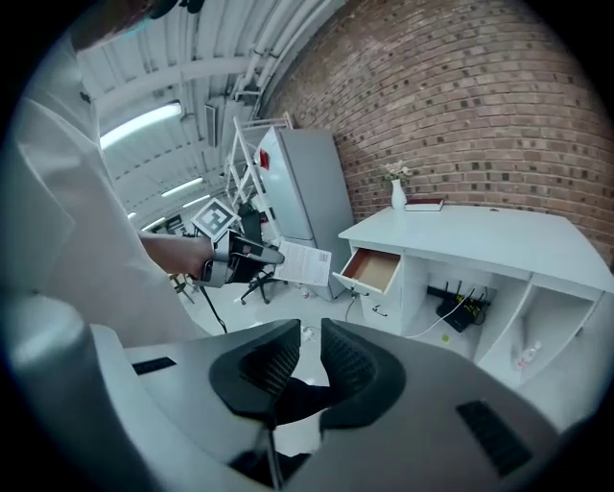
depth of the spot at pixel (x=261, y=209) (metres):
1.78
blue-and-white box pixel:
Blue-and-white box not found.
drawer position in the image:
(x=375, y=269)
depth reading for the spot at pixel (x=237, y=170) (metres):
2.32
